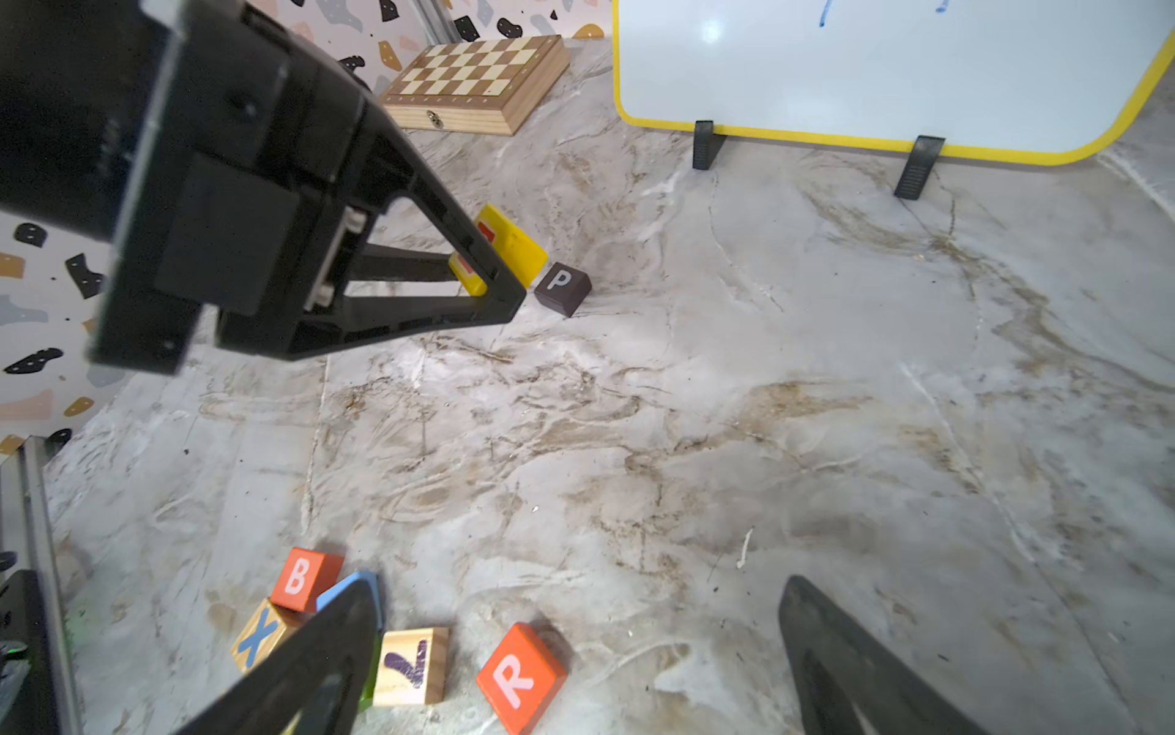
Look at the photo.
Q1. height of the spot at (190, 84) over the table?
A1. 20.8 cm

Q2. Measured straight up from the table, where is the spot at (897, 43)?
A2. 6.3 cm

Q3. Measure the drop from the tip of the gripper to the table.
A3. 11.8 cm

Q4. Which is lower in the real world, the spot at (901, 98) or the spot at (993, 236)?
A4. The spot at (993, 236)

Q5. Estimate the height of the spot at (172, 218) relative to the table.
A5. 19.7 cm

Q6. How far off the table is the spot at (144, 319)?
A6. 18.9 cm

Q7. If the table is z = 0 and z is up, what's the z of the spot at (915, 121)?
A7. 3.1 cm

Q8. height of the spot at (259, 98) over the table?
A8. 20.3 cm

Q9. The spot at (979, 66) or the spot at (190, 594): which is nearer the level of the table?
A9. The spot at (190, 594)

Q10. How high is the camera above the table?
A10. 22.0 cm

